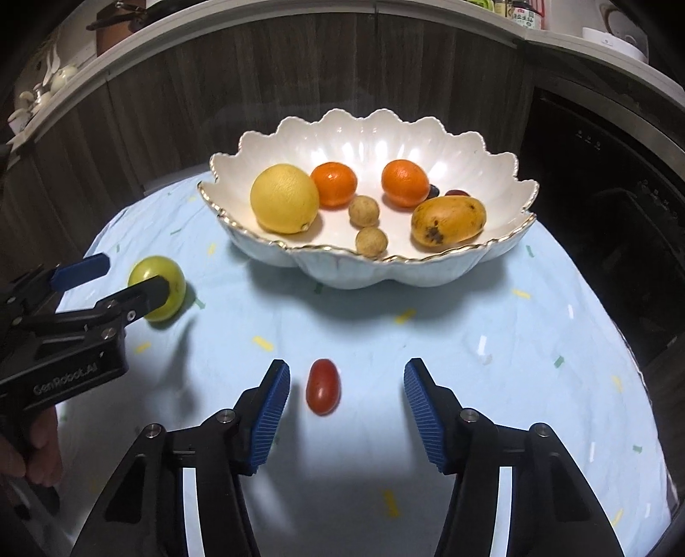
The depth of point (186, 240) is 22.8 cm.
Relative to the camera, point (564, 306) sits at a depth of 16.2 cm.
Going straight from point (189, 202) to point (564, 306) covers 41.1 cm.
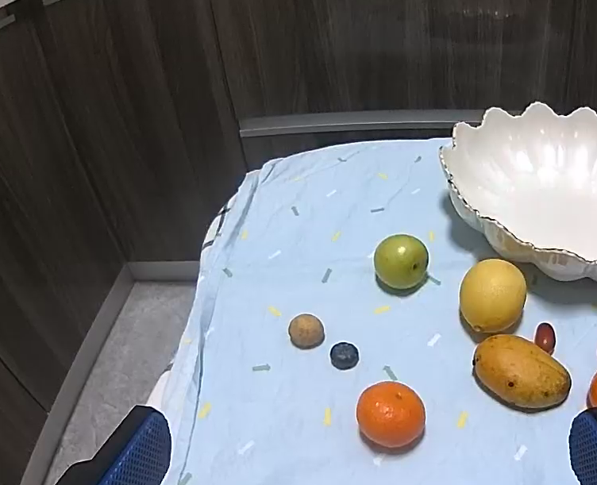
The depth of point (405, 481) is 29.0 cm.
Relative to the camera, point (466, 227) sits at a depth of 48.2 cm.
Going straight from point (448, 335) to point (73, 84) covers 86.2 cm.
